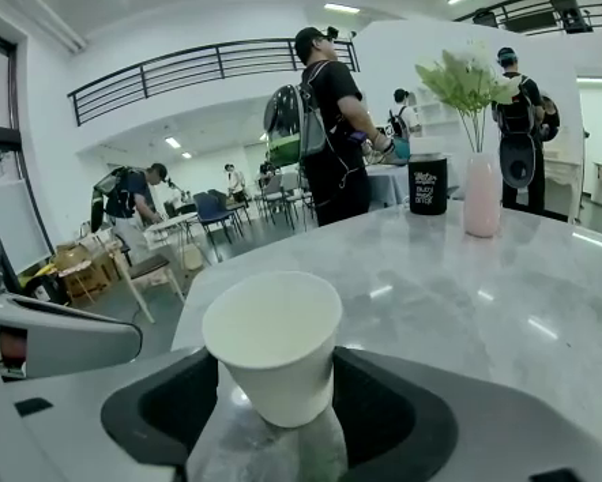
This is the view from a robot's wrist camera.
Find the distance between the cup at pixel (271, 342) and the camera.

~85 mm

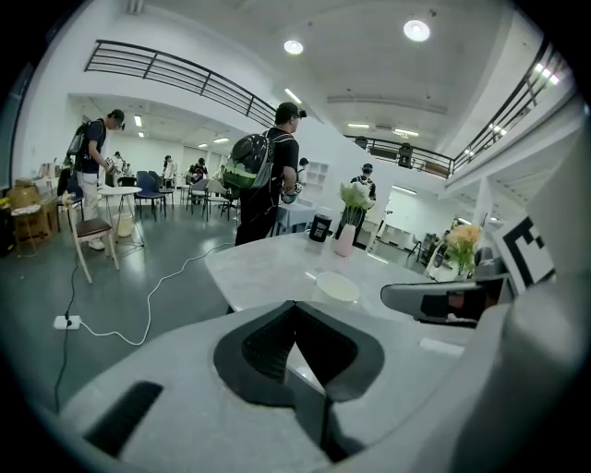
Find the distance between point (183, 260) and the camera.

~1301 mm

